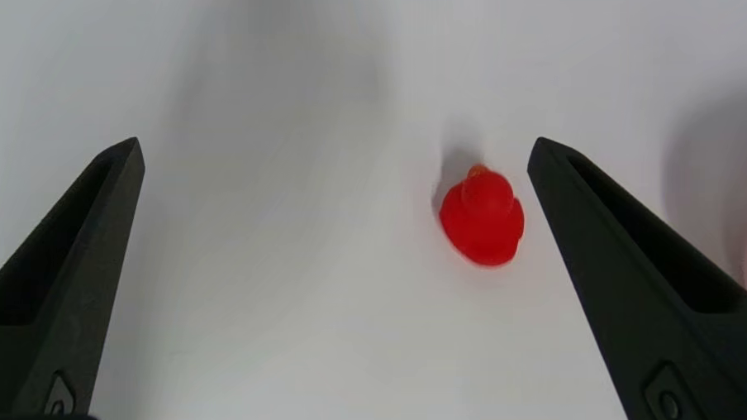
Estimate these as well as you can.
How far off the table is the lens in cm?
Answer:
31.6cm
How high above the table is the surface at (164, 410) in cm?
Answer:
0.0cm
